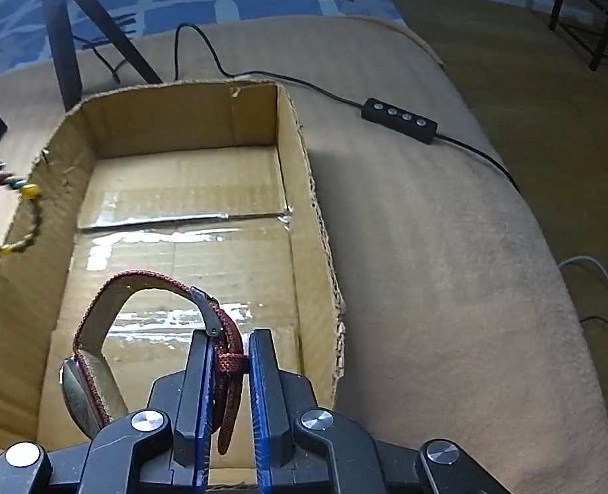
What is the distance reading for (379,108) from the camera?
0.345m

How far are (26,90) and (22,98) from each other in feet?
0.063

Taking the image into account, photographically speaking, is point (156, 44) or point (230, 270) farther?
point (156, 44)

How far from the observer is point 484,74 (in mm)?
1050

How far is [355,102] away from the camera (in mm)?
371

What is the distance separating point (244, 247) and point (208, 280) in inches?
1.30

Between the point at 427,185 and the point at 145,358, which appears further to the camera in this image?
the point at 427,185

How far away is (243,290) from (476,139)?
263 mm

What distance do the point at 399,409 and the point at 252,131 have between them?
22.6 cm

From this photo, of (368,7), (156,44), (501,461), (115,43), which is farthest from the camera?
(368,7)

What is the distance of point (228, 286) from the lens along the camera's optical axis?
24.5cm

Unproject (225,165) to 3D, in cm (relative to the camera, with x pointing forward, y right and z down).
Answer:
(30.6, -6.0, -6.3)

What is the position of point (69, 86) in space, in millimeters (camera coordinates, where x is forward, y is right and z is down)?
(281, -192, -136)

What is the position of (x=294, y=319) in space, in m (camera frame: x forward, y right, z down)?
(0.234, -0.005, 0.042)

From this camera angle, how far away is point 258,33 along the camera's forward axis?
0.449 meters

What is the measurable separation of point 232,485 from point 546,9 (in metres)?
2.222

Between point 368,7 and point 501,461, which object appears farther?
point 368,7

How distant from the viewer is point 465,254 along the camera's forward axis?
10.79 inches

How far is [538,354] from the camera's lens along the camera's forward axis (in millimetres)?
235

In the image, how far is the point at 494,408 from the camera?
213 millimetres

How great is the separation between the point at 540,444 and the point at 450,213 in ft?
0.582

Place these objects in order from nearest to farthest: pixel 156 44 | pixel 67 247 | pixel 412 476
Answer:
pixel 412 476, pixel 67 247, pixel 156 44

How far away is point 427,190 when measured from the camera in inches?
12.03
